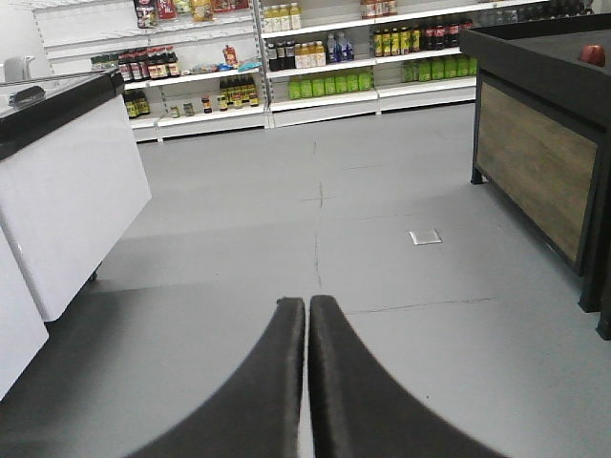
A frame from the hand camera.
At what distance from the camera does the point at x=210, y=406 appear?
Roughly 7 cm.

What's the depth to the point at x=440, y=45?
Roughly 380 cm.

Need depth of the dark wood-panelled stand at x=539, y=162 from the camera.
Roughly 167 cm.

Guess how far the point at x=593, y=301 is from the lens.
Roughly 145 cm.

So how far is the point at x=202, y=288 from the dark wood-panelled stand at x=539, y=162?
Roughly 133 cm.

